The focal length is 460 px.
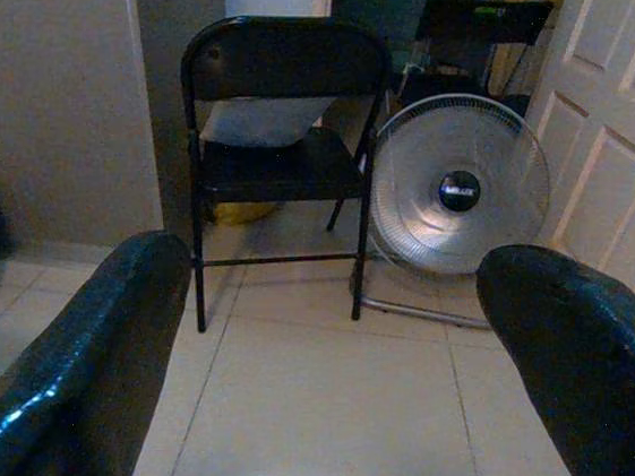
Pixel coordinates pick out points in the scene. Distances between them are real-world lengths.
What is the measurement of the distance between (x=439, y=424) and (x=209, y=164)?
2.328 ft

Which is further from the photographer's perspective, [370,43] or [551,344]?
[370,43]

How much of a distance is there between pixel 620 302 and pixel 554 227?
1222 mm

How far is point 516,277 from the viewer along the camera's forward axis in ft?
0.292

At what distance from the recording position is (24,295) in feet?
3.671

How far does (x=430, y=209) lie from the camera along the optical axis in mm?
1008

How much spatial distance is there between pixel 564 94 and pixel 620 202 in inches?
13.86

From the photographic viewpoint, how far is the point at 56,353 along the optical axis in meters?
0.059

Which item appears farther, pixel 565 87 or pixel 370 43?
pixel 565 87

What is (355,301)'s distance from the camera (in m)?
1.105

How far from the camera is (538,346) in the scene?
8.4 centimetres

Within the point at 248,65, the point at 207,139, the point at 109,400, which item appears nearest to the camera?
the point at 109,400

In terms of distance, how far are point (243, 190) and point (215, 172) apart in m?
0.081

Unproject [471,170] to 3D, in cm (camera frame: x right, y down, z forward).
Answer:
(32.7, -14.5, 98.7)

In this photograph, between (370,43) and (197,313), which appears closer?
(370,43)

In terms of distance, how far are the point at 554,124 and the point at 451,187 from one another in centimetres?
42.8

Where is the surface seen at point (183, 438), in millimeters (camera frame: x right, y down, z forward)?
(-253, 377, 872)

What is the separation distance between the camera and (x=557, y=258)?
8.5 cm

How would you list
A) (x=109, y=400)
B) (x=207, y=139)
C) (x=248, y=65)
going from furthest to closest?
1. (x=207, y=139)
2. (x=248, y=65)
3. (x=109, y=400)

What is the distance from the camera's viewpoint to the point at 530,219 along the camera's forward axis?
982 mm

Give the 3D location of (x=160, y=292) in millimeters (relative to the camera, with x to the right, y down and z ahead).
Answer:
(-28, 10, 81)

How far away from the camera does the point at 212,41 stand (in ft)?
2.526

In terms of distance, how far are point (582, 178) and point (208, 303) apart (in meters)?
0.933
